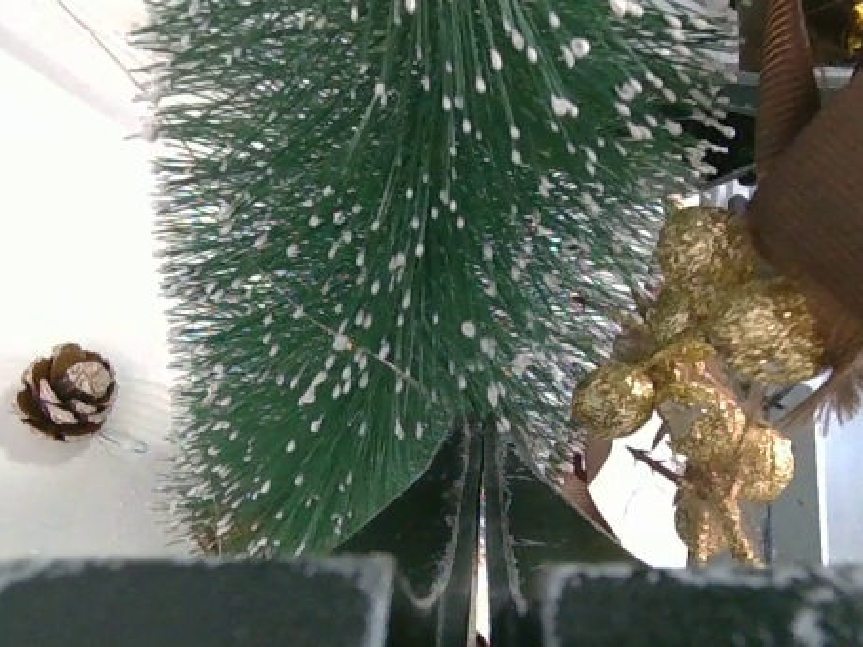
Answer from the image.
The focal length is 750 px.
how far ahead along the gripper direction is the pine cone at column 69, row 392 ~9.8 cm
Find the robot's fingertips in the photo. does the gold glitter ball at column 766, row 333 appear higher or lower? higher
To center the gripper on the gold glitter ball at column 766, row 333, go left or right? right
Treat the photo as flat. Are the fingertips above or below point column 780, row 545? above
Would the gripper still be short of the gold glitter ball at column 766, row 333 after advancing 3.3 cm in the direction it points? no
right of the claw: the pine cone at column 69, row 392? no
